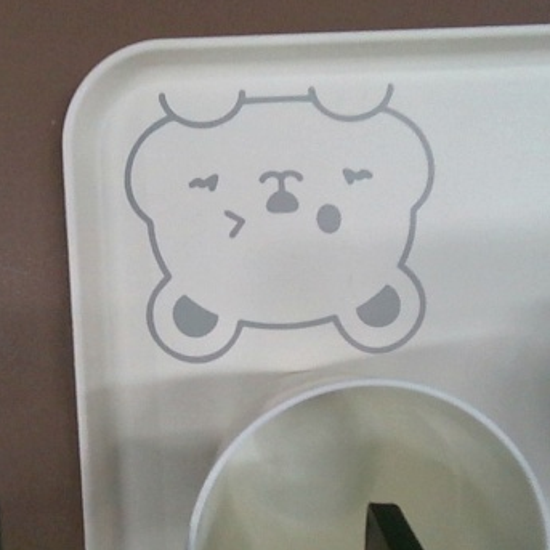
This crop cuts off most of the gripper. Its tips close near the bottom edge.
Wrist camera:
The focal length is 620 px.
how far left-right is the tray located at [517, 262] relative to the hand
[m] Digits only. Positive means right.
+0.111
gripper cam: up or down to line up with the tray?
up
how far do I still have to push forward to be even with the cup located at [278, 518]
[m] Digits only.
0.043
how far forward must the claw go to be level with the tray
[m] Digits only.
0.053
what sideways move puts the gripper in line with the cup located at [278, 518] in m? Digits only. Positive means right.
+0.029
